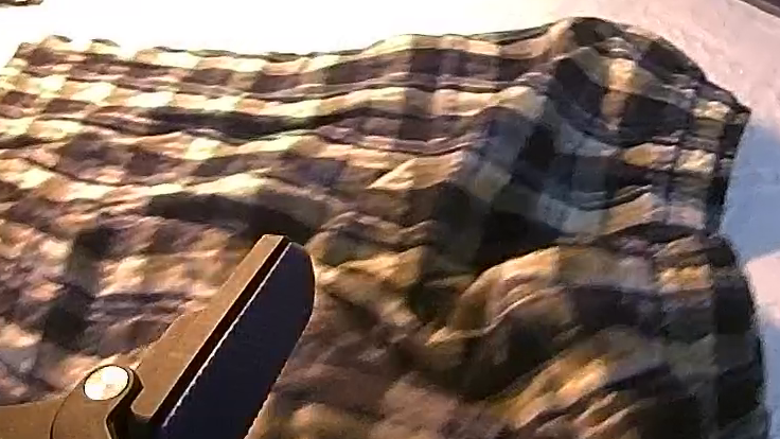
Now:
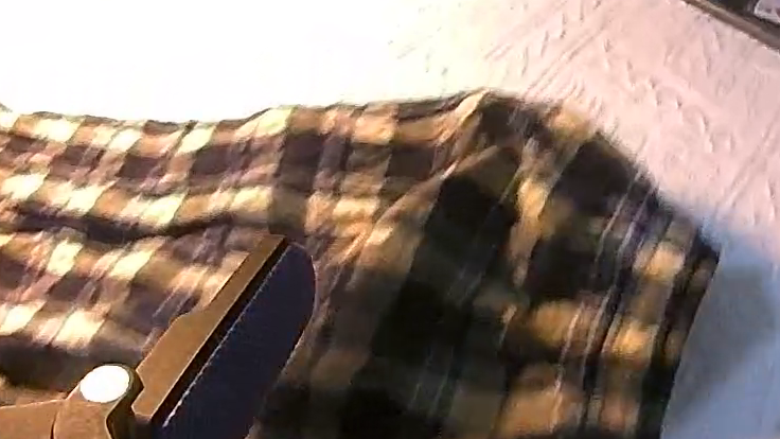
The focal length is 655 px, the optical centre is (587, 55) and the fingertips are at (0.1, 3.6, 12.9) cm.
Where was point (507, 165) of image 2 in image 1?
[598, 56]
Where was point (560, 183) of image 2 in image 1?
[640, 61]
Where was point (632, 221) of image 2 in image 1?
[690, 86]
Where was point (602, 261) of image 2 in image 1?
[674, 108]
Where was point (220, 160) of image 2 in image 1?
[352, 72]
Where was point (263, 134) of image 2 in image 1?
[389, 52]
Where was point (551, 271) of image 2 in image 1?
[637, 119]
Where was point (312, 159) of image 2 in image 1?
[433, 68]
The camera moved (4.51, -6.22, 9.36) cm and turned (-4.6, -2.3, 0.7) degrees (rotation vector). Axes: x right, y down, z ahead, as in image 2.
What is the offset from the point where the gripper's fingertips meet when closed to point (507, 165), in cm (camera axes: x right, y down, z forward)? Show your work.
Match in image 1: (598, 56)
Lens distortion: small
With the camera's turn undone = (598, 56) rotated by (4.6, 2.3, -0.7) degrees = (624, 3)
Disparity in y = 3 − 165 = -162 px
Pixels from centre = 3 − 55 = -52 px
Depth = (focal length × move down − pixels from centre × move ahead) ÷ disparity = (655 × (-6.22) − (-52) × 9.36) ÷ (-162) = (-4074.1 − (-486.72)) ÷ (-162) = -3587.38 ÷ (-162) = 22.1 cm
Right of the camera = (x − centre x) × depth ÷ focal length = (507 − 587) × 22.1 ÷ 655 = -2.7 cm
Down from the camera = (y − centre y) × depth ÷ focal length = (165 − 55) × 22.1 ÷ 655 = 3.7 cm
Offset = (right, down, depth) − fingertips = (-2.7, 3.7, 22.1) − (0.1, 3.6, 12.9) = (-2.8, 0.1, 9.2) cm
If I closed now, would that point be between the fingertips? no
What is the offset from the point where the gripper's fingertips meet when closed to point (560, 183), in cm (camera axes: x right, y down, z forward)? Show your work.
Match in image 1: (640, 61)
Lens distortion: small
With the camera's turn undone = (640, 61) rotated by (4.6, 2.3, -0.7) degrees = (666, 7)
Disparity in y = 7 − 183 = -176 px
Pixels from centre = 7 − 55 = -48 px
Depth = (focal length × move down − pixels from centre × move ahead) ÷ disparity = (655 × (-6.22) − (-48) × 9.36) ÷ (-176) = (-4074.1 − (-449.28)) ÷ (-176) = -3624.82 ÷ (-176) = 20.6 cm
Right of the camera = (x − centre x) × depth ÷ focal length = (560 − 587) × 20.6 ÷ 655 = -0.8 cm
Down from the camera = (y − centre y) × depth ÷ focal length = (183 − 55) × 20.6 ÷ 655 = 4.0 cm
Offset = (right, down, depth) − fingertips = (-0.8, 4.0, 20.6) − (0.1, 3.6, 12.9) = (-0.9, 0.4, 7.7) cm
If I closed now, would that point be between the fingertips? no
